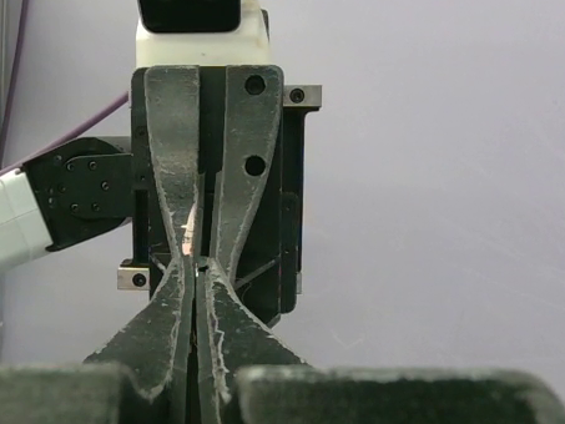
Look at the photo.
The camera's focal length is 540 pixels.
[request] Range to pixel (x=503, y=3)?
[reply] 619 millimeters
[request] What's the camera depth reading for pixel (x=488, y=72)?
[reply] 631 millimeters
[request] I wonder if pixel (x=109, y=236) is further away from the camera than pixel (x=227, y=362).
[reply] yes
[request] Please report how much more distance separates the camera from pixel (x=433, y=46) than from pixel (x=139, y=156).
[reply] 411 millimeters
